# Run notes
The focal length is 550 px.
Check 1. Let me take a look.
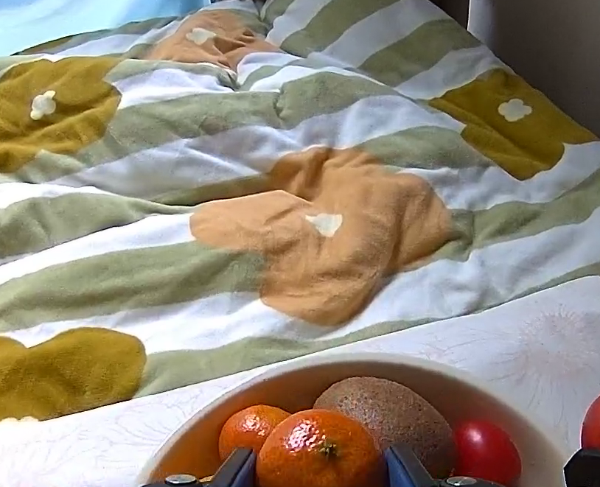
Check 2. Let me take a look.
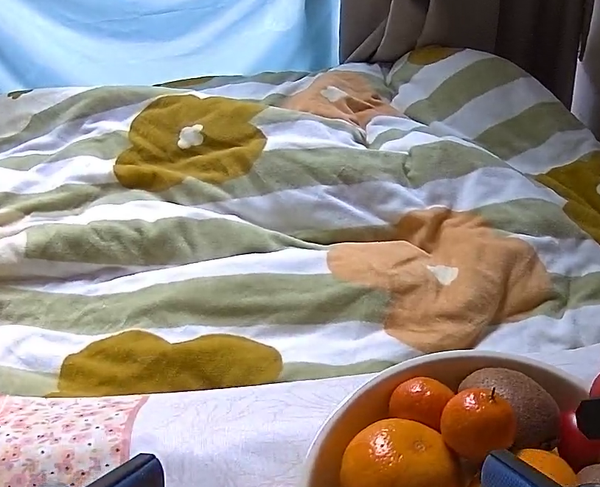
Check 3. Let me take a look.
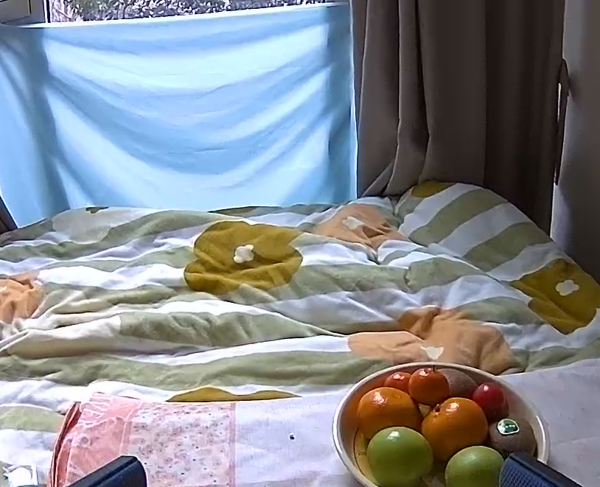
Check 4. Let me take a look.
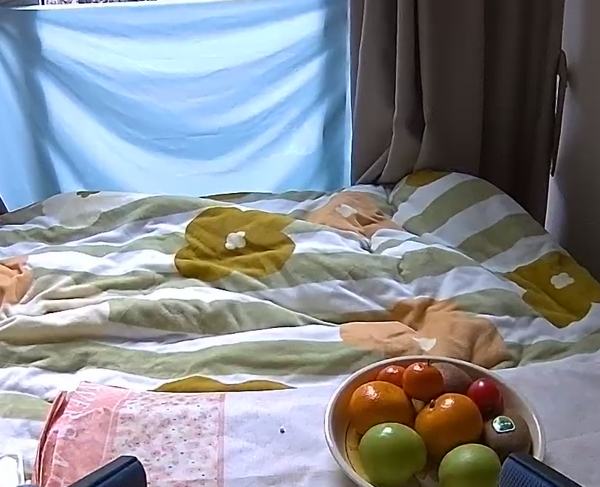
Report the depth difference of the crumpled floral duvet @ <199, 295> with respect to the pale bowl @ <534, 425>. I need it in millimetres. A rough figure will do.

582 millimetres

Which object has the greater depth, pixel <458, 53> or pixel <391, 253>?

Pixel <458, 53>

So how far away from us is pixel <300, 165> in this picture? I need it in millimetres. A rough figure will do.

1734 millimetres

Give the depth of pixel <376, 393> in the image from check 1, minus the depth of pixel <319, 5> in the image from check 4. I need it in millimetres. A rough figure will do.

-1324 millimetres

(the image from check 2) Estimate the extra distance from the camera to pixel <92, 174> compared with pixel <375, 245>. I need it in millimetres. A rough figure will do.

158 millimetres

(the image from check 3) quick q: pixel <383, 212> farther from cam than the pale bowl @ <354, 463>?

Yes

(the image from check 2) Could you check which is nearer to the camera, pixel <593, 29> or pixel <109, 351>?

Pixel <109, 351>

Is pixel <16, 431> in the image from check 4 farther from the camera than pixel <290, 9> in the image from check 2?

No

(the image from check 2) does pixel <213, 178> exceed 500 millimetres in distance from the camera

Yes

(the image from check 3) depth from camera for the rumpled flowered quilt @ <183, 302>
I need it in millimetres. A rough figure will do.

1087 millimetres

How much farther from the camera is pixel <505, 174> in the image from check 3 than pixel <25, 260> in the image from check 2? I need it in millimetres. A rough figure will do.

872 millimetres

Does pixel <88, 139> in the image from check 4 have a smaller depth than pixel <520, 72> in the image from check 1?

No

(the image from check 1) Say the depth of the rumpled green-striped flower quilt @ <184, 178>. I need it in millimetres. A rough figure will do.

660 millimetres

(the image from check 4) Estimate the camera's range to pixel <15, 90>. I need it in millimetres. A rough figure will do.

1523 millimetres

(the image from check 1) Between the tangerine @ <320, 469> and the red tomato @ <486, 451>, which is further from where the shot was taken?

The red tomato

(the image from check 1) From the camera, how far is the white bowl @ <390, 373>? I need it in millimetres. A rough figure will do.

234 millimetres

